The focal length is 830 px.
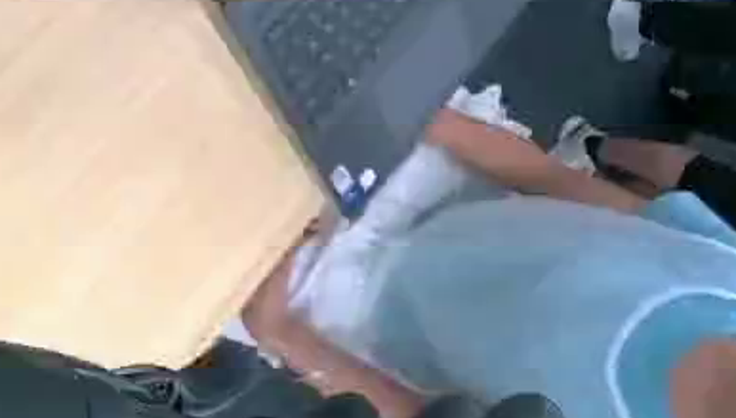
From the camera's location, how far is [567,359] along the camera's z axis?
849mm

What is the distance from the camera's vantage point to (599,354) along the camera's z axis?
83.2 centimetres

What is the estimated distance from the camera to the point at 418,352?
95.2 cm

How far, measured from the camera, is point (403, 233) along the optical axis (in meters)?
1.004

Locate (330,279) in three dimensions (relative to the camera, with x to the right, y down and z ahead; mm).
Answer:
(-46, 85, 997)

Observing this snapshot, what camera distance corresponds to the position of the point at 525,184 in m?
1.031

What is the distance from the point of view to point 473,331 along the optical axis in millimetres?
912

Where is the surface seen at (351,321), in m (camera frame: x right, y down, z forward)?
(-0.020, 0.135, 0.998)

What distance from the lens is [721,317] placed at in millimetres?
845

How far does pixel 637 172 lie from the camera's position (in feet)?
7.603

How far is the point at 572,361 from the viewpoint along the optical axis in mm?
845

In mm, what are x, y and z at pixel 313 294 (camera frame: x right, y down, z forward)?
(-67, 104, 1004)
